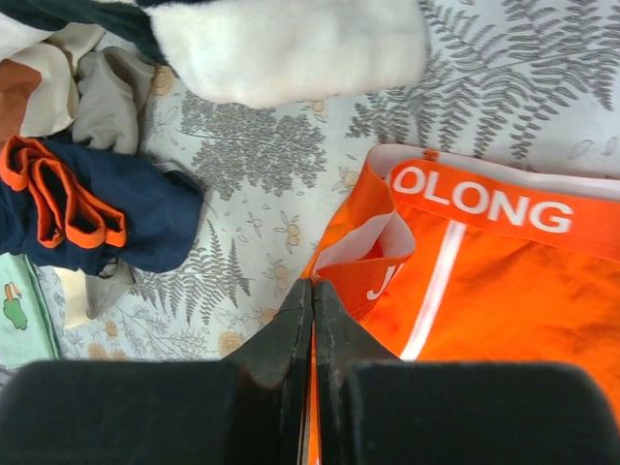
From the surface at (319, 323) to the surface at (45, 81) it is 40.6 centimetres.
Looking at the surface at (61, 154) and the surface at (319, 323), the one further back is the surface at (61, 154).
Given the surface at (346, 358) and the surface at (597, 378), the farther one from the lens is the surface at (597, 378).
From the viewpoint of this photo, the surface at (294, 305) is 11.5 centimetres away.
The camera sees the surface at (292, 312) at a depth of 10.9 centimetres.
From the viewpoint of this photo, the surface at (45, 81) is 38.4 centimetres away.
